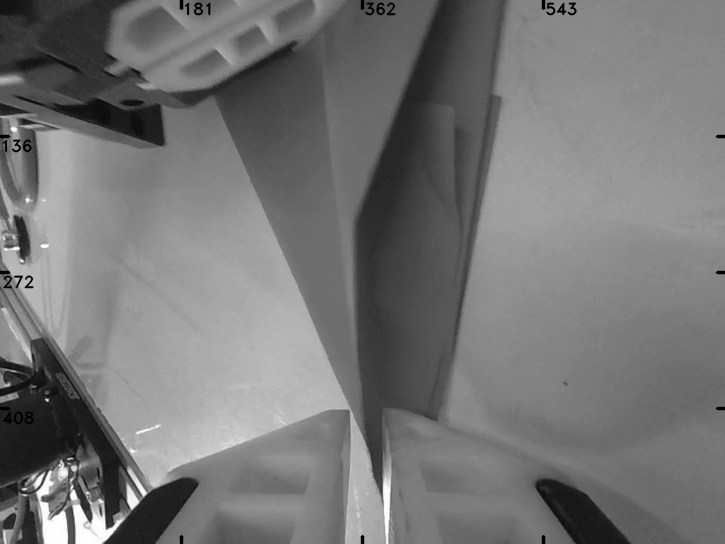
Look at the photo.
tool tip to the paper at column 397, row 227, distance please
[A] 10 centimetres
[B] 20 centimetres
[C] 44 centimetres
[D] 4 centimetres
D
